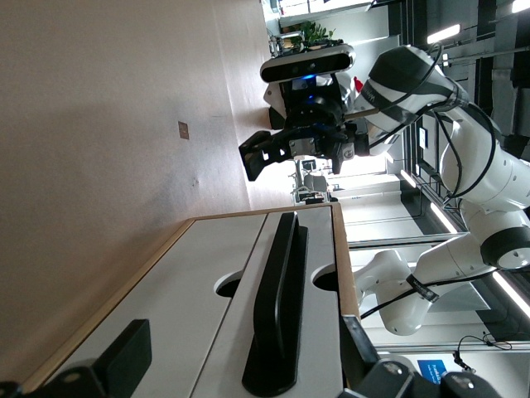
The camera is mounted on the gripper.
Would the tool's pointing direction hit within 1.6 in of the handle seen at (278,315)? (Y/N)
Y
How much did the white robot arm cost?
The photo doesn't show what the robot arm cost, so I can't tell.
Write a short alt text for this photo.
Sideways view of a white robot arm in a workspace
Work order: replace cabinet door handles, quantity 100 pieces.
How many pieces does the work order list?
The work order lists 100 pieces.
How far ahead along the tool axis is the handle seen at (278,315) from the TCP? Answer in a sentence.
Only counting the approach direction, the handle seen at (278,315) is forward of the fingertip plane by 0.5 in.
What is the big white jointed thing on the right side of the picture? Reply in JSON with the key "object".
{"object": "robot arm"}
